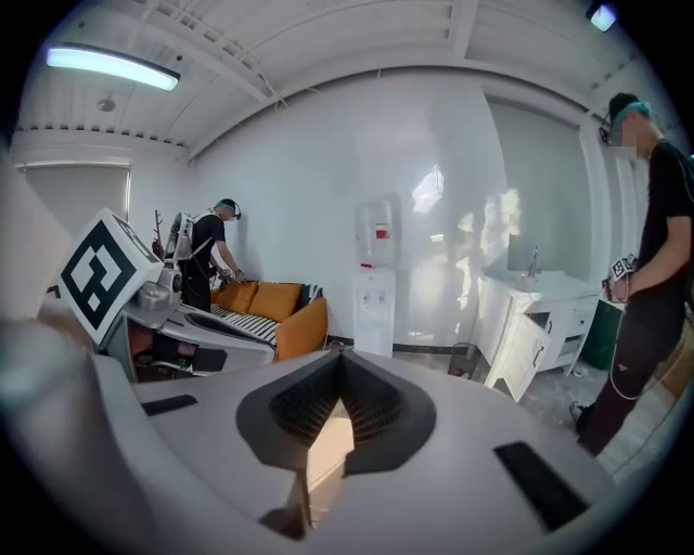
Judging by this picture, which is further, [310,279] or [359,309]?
[310,279]

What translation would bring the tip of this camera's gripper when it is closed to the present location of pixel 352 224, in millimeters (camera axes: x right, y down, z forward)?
(75, -455, 1246)

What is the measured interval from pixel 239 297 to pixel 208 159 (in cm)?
210.5

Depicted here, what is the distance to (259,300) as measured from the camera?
152.3 centimetres

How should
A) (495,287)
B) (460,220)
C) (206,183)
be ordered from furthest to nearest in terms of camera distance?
(206,183) → (460,220) → (495,287)

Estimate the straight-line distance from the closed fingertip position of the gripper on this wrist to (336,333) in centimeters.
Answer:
161.4

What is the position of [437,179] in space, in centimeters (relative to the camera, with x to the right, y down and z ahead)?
(73.0, -73.3, 108.8)

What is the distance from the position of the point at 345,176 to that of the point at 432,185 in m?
0.718

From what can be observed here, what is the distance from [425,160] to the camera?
1.080 meters

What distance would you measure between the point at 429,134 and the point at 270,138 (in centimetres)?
157.6

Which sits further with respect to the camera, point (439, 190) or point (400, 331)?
point (400, 331)

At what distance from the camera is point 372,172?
1.219 m

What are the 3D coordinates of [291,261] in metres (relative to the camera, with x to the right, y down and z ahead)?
(-0.543, -0.105, 1.601)

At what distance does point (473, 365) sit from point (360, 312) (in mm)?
969

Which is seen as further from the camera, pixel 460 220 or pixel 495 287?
pixel 460 220

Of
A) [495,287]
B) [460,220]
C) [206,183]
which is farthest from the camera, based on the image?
[206,183]

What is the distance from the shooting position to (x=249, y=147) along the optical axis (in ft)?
4.820

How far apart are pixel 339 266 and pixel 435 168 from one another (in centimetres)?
114.8

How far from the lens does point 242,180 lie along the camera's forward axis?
1583mm

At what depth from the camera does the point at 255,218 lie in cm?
163.1

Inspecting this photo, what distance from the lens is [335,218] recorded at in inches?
54.42

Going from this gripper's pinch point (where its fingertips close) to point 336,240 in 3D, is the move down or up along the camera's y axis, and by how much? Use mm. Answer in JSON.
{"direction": "up", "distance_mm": 336}

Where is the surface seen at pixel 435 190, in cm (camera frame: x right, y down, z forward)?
(71.1, -64.5, 111.2)

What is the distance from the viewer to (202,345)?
0.301 feet

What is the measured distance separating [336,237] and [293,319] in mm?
765

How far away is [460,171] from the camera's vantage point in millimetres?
1016

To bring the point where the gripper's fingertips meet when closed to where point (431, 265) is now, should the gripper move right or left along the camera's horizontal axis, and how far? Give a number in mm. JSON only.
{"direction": "right", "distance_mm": 706}
